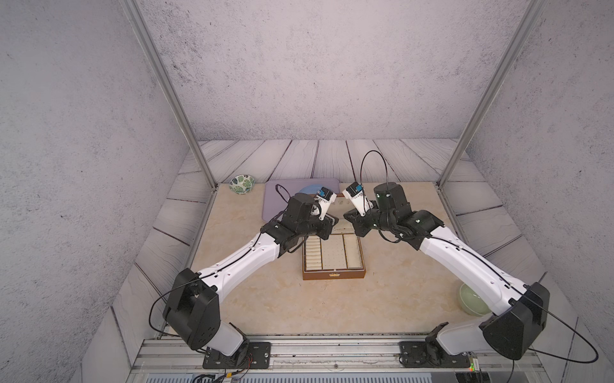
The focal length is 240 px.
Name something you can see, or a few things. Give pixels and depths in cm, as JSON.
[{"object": "green leaf pattern bowl", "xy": [241, 183], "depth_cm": 121.8}]
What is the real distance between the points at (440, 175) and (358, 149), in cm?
46.8
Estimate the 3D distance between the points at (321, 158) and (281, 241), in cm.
66.3
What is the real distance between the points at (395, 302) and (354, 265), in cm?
18.7
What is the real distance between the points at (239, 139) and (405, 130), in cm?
73.0
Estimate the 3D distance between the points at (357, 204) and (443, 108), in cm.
62.5
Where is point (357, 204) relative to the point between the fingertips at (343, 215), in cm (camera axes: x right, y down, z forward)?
2.7, -3.9, -9.6
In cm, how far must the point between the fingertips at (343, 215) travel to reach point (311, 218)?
14.0
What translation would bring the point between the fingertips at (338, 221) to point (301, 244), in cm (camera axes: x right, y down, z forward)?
-11.9, 6.5, -7.3
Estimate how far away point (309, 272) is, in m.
0.866
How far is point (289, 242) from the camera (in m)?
0.592
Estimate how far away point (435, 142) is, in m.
1.089
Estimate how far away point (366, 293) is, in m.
0.878
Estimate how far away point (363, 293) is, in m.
0.885
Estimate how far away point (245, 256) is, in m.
0.512
